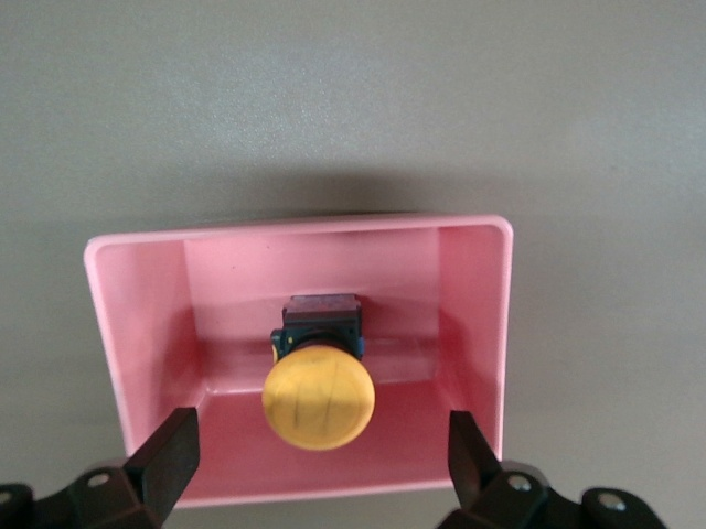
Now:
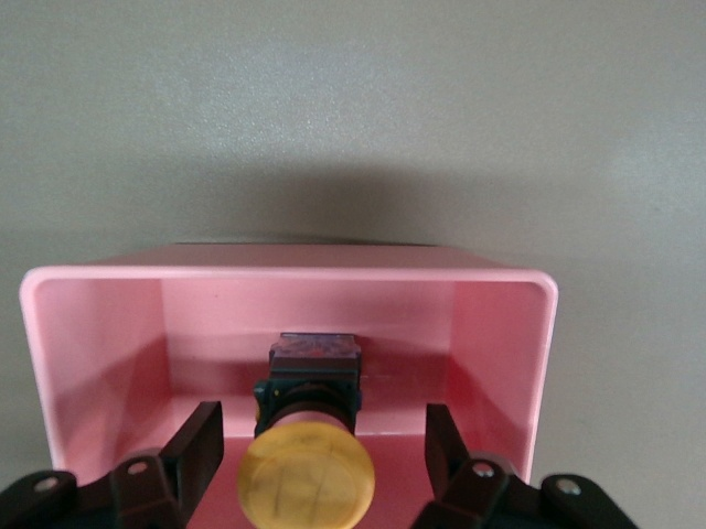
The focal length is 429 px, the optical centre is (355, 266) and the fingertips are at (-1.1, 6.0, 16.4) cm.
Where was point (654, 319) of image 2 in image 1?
[620, 266]
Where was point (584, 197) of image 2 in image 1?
[547, 161]
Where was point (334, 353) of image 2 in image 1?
[337, 307]
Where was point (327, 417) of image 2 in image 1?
[333, 348]
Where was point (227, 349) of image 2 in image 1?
[246, 316]
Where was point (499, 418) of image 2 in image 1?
[478, 352]
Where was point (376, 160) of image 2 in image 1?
[364, 141]
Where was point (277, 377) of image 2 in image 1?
[289, 326]
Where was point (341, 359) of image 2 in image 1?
[343, 311]
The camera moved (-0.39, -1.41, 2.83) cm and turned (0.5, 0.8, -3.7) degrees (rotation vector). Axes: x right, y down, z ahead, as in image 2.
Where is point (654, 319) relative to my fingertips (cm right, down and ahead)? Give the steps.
Match in image 1: (620, 266)
Lens distortion: small
With the camera's turn undone = (620, 266) rotated by (-0.5, -0.8, 3.7) degrees = (611, 286)
Shift in x = 611 - 654 = -43 px
Pixels from centre = 611 - 355 = 256 px
Depth = (focal length * move right - pixels from centre * move ahead) / shift = (429 * (-0.39) - 256 * 2.83) / (-43) = (-167.31 - 724.48) / (-43) = -891.79 / (-43) = 20.7 cm
Right of the camera ~ 14.6 cm
Down from the camera ~ 2.6 cm
From the fingertips = (right, down, depth) - fingertips = (14.6, 2.6, 20.7) - (-1.1, 6.0, 16.4) = (15.7, -3.4, 4.3) cm
Between the fingers? no
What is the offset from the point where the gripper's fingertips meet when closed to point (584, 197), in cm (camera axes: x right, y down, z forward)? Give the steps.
Match in image 1: (547, 161)
Lens distortion: small
With the camera's turn undone = (547, 161) rotated by (-0.5, -0.8, 3.7) degrees = (546, 178)
Shift in x = 546 - 584 = -38 px
Pixels from centre = 546 - 355 = 191 px
Depth = (focal length * move right - pixels from centre * move ahead) / shift = (429 * (-0.39) - 191 * 2.83) / (-38) = (-167.31 - 540.53) / (-38) = -707.84 / (-38) = 18.6 cm
Right of the camera = (x - centre x) * depth / focal length = (584 - 355) * 18.6 / 429 = 9.9 cm
Down from the camera = (y - centre y) * depth / focal length = (197 - 266) * 18.6 / 429 = -3.0 cm
From the fingertips = (right, down, depth) - fingertips = (9.9, -3.0, 18.6) - (-1.1, 6.0, 16.4) = (11.0, -9.0, 2.2) cm
Between the fingers? no
